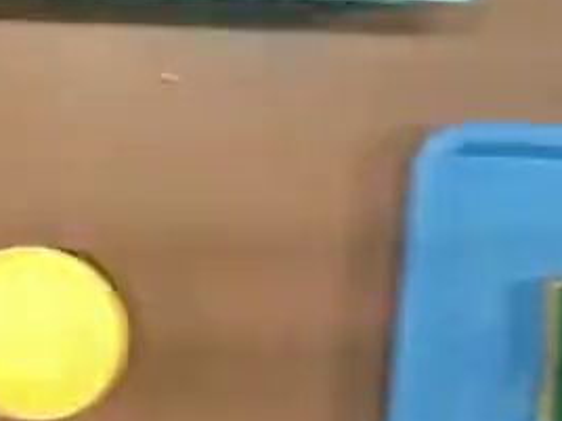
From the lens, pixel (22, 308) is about 20.6 inches away.
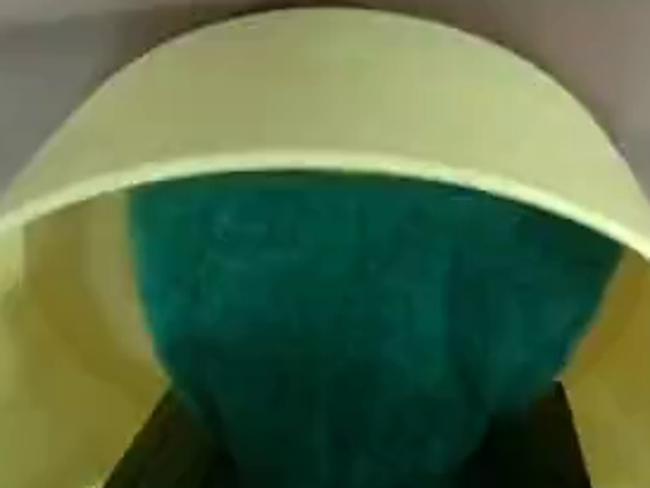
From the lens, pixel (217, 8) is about 5.3 inches away.
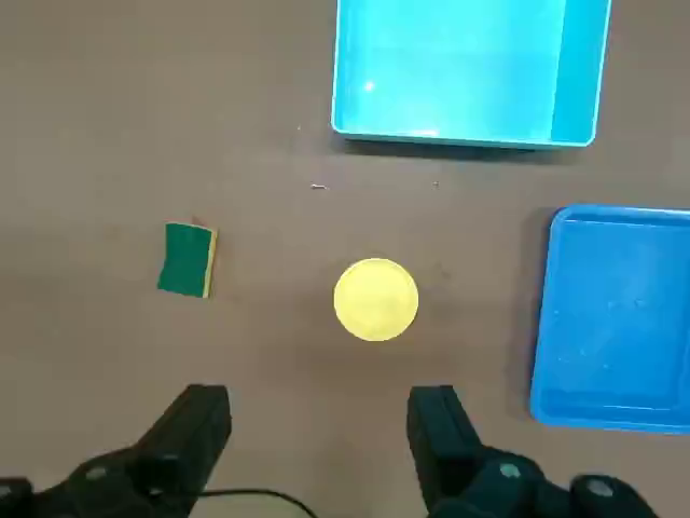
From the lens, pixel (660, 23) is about 22.7 inches away.
